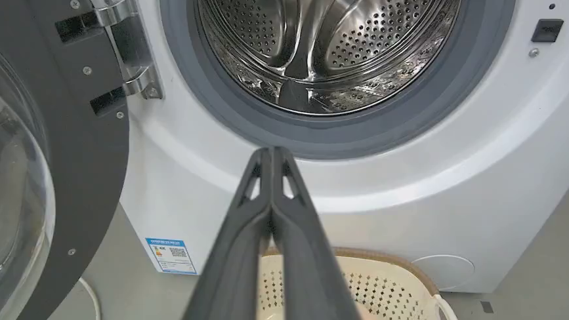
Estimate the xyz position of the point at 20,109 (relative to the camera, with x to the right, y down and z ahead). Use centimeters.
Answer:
(-22.2, -4.2, 25.4)

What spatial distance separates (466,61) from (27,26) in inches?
15.70

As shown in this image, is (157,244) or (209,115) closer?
(209,115)

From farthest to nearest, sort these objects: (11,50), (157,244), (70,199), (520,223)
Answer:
(157,244)
(520,223)
(70,199)
(11,50)

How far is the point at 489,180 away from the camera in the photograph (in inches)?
15.54

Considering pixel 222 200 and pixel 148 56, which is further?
pixel 222 200

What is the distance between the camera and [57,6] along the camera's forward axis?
24.7cm

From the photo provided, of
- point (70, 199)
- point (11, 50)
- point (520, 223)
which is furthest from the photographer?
point (520, 223)

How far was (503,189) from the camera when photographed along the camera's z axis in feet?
1.321

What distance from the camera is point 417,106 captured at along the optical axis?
37.8 cm

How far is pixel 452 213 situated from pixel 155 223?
44.6 cm

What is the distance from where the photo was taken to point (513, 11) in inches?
11.44

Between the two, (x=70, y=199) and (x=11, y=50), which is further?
(x=70, y=199)

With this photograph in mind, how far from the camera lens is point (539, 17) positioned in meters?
0.287

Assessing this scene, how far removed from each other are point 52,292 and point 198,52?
11.99 inches

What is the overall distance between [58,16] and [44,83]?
58 millimetres

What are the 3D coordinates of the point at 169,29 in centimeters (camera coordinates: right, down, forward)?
(-12.3, -13.8, 32.6)

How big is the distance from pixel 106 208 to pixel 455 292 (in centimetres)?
57.6

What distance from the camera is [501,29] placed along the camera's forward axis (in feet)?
0.976

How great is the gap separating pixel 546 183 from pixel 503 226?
0.288ft

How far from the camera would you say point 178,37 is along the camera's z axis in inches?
13.02

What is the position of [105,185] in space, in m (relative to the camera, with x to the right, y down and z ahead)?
(-0.198, 0.029, 0.349)

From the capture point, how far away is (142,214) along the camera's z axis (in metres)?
0.511
